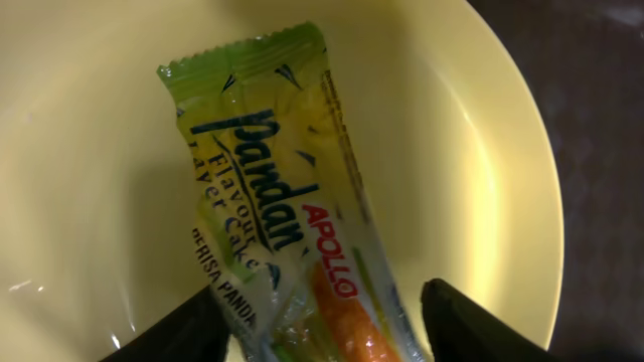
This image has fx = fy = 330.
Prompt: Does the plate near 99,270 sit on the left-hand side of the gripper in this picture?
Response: Yep.

